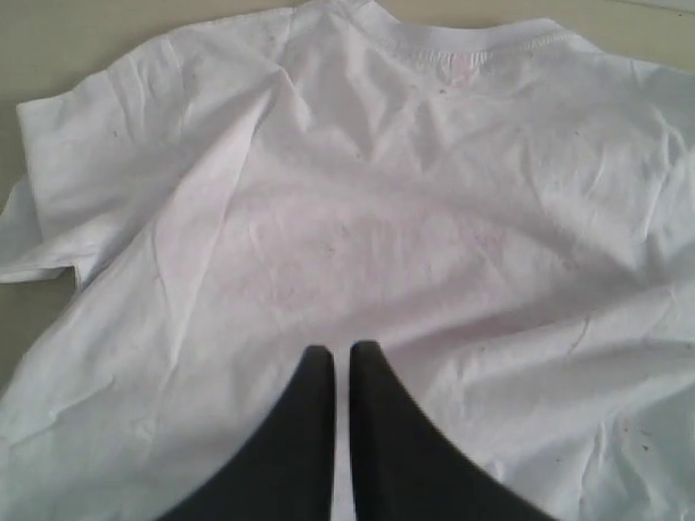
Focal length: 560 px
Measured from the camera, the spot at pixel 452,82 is 40.6cm away.
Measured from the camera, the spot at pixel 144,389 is 32.4cm away.
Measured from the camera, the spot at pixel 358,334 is 33.5cm away.
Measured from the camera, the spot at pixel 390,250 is 35.3cm away.
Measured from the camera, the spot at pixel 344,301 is 34.3cm away.
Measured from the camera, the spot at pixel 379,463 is 7.6cm away.
